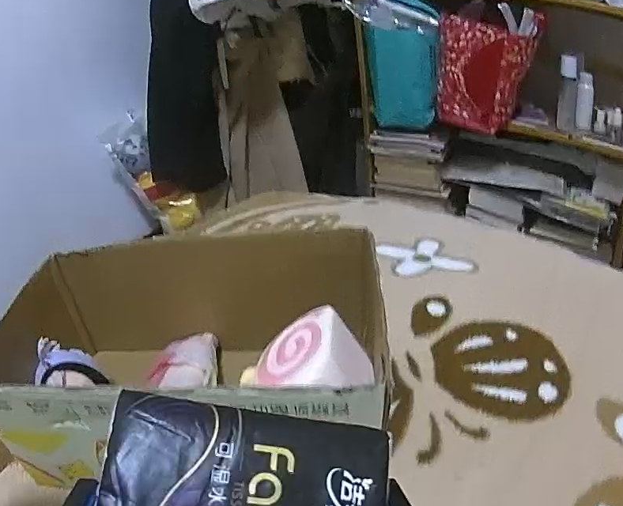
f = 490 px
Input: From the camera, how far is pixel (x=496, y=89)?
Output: approx. 96.5 centimetres
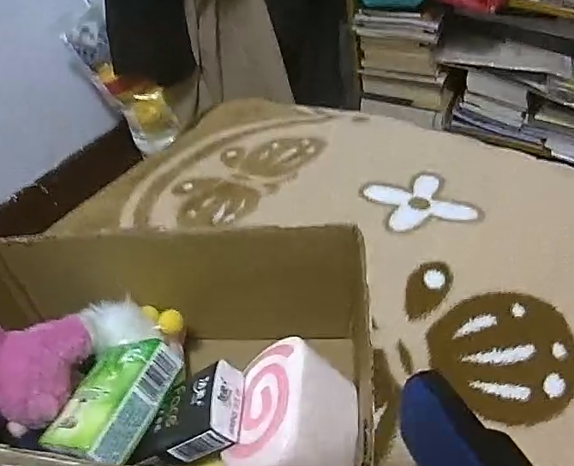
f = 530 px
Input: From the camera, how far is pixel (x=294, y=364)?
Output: approx. 25.1 centimetres
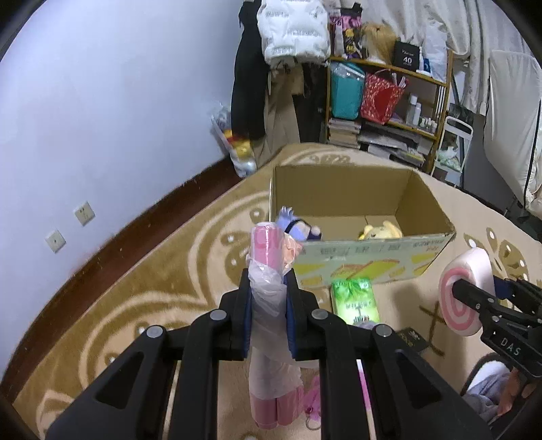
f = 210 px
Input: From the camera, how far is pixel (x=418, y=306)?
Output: approx. 23.2 centimetres
